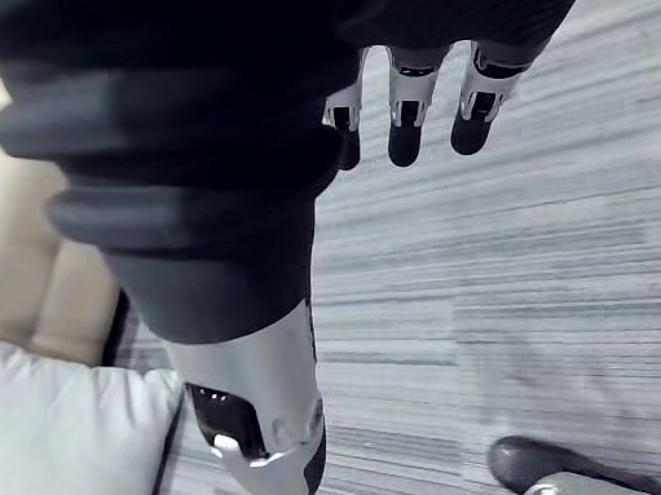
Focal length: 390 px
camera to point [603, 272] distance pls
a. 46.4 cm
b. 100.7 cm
a
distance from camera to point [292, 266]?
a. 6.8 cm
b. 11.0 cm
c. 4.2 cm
a
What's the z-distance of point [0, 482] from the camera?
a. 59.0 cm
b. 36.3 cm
a
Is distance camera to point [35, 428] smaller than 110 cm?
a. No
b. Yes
b
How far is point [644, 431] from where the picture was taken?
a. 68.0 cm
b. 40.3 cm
b
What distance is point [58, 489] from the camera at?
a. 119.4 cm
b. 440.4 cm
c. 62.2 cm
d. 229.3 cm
c
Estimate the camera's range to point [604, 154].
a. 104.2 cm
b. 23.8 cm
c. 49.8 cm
c
